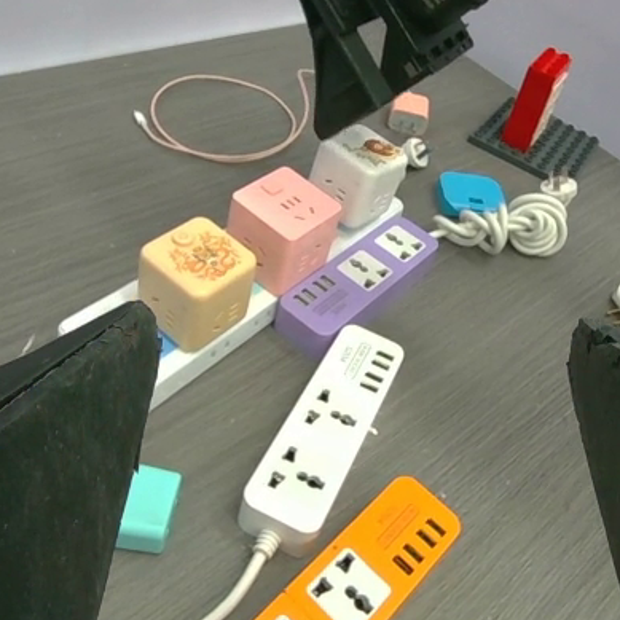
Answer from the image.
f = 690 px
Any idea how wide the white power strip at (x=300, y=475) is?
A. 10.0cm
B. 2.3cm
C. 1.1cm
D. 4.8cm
D. 4.8cm
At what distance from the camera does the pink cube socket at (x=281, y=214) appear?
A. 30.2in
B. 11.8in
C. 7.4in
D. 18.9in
D. 18.9in
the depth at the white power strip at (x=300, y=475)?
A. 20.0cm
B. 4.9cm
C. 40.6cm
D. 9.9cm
C. 40.6cm
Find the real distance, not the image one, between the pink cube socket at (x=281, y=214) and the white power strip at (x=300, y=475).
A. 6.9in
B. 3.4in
A. 6.9in
